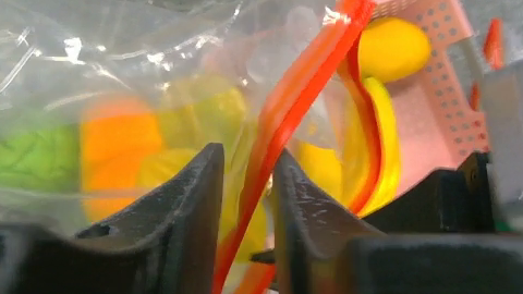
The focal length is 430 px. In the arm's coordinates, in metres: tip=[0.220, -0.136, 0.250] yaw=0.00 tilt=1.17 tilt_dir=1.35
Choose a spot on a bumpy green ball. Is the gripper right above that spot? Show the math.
Bumpy green ball: pixel (32, 159)
Where the gripper would land: (268, 156)
Offset right in the picture ~ -0.085 m
Offset up in the picture ~ 0.015 m
Picture right, in the arm's axes = (cos(yaw), sin(yaw)) = (cos(0.00), sin(0.00)) = (1.000, 0.000)
Picture up, in the arm's axes = (-sin(yaw), cos(yaw)) = (0.000, 1.000)
Move = offset right * picture right + offset up * picture up = -0.085 * (1.000, 0.000) + 0.015 * (0.000, 1.000) = (-0.085, 0.015) m
Goal = tip + move = (0.220, -0.136) + (-0.085, 0.015) = (0.135, -0.121) m
Length of the move = sqrt((-0.085)**2 + 0.015**2) = 0.086 m
Lined up (within 0.02 m)? 0.086 >= 0.02, so no
